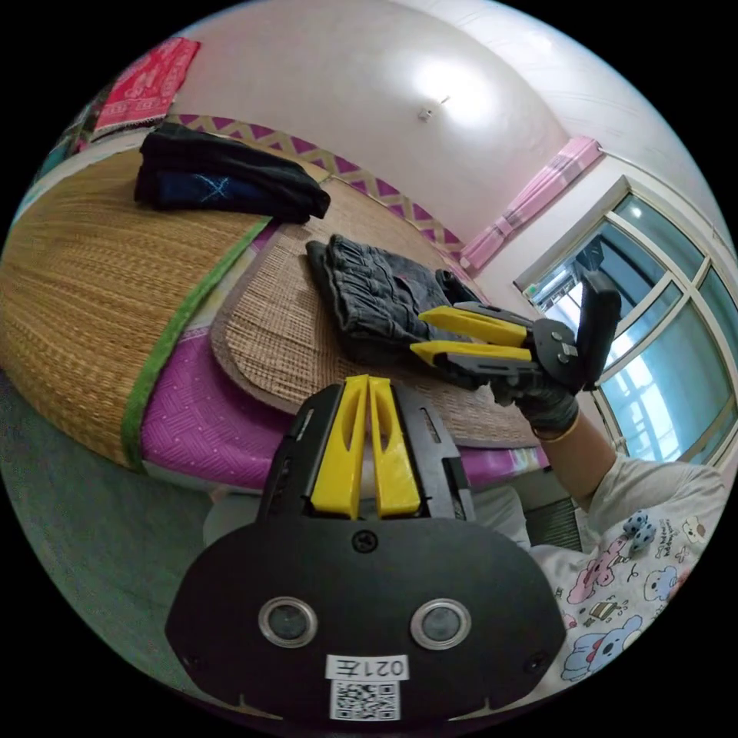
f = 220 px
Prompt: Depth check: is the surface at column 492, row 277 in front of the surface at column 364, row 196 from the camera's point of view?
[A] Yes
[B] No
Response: B

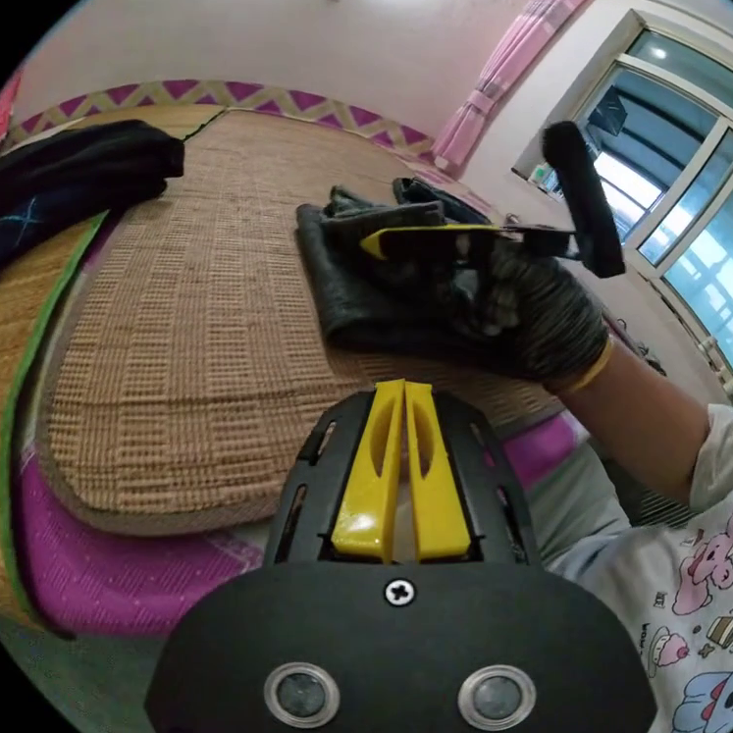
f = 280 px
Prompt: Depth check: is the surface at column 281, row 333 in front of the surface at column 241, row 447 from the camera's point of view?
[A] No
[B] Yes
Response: A

